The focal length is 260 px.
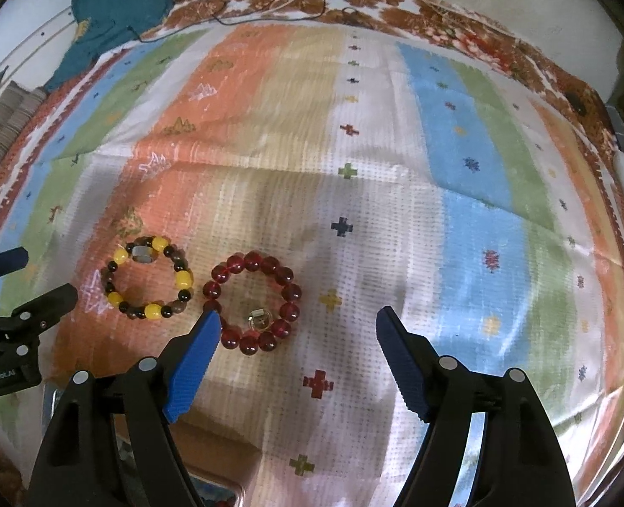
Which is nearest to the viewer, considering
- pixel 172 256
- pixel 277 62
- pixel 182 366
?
pixel 182 366

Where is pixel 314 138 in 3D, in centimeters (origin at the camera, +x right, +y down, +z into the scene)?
(0.3, -10.9, 22.8)

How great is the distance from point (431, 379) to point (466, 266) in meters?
0.149

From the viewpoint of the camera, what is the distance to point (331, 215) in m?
0.198

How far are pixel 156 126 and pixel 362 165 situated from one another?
9.42 inches

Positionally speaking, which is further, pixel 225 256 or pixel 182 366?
pixel 225 256

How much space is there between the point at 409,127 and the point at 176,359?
29.0 centimetres

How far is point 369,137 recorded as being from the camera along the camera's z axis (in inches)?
9.17

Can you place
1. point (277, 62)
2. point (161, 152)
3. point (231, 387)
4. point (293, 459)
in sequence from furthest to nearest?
point (277, 62)
point (161, 152)
point (231, 387)
point (293, 459)

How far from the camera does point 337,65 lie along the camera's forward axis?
0.291 meters

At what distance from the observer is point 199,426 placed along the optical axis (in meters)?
0.138

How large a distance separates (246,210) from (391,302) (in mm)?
131

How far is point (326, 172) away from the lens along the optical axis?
213mm

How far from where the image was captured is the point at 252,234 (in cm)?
19.1

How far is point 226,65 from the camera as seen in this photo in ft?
0.939

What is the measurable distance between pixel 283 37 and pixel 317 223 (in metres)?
0.374

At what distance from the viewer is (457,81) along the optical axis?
1.030ft

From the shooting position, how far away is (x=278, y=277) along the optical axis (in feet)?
0.582

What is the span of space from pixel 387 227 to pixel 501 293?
0.123m

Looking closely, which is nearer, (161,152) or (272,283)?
(272,283)

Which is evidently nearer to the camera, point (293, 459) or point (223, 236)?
point (293, 459)

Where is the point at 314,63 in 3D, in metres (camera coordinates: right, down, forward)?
(0.006, -0.267, 0.291)

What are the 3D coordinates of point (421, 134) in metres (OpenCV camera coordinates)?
(0.121, -0.130, 0.243)
